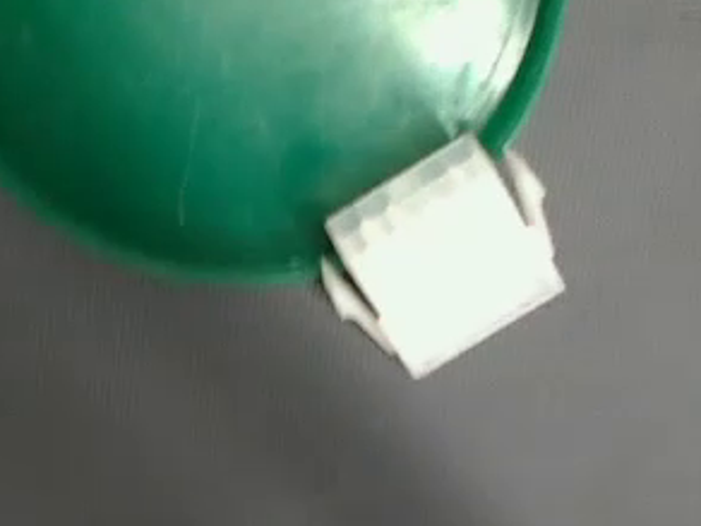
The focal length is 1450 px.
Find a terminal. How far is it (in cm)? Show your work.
Position in the image: (445, 255)
Endpoints: (342, 317), (543, 195)
Size in the image = √((543 − 342)² + (317 − 195)²) = 235 px
True size ≈ 3.0 cm
Distance from the camera = focal length × true size / size in the image = 1450 × 3.0 / 235 = 18.5 cm
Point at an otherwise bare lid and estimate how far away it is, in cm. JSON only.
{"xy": [202, 18], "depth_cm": 18.9}
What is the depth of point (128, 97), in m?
0.190
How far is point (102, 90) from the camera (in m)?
0.190
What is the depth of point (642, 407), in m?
0.211
